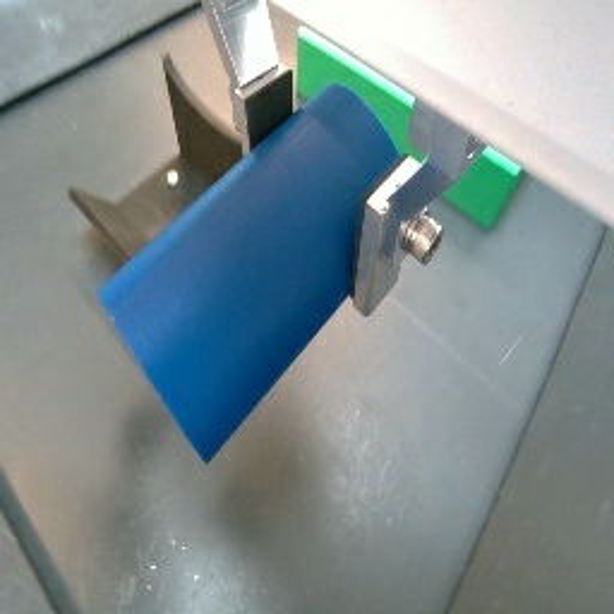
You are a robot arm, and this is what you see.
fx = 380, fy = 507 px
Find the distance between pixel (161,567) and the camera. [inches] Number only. 8.1
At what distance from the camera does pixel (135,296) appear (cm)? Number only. 10.6
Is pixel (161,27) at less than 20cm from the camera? No.
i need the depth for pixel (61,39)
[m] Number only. 0.393
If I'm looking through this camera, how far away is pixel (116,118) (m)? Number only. 0.376
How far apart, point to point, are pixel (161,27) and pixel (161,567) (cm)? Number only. 45.4
